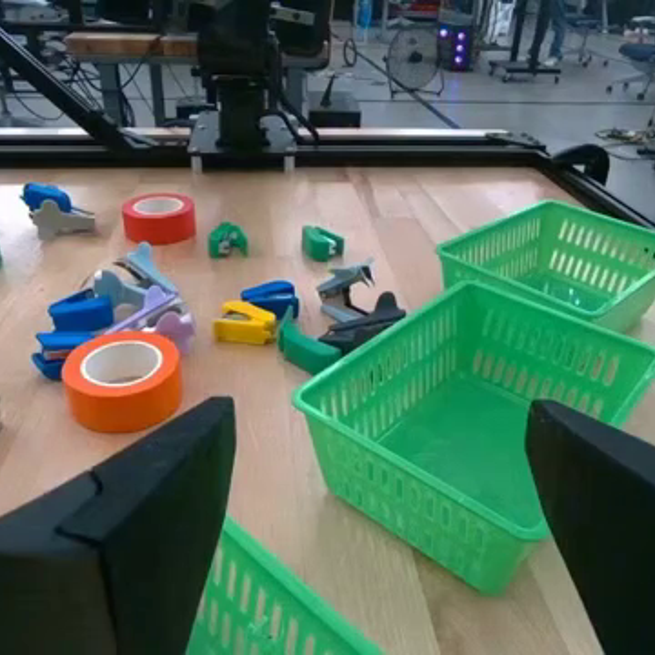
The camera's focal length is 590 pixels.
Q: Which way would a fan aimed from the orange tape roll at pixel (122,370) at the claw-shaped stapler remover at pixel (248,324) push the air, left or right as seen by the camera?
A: right
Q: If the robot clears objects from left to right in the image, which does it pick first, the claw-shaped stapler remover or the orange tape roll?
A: the orange tape roll
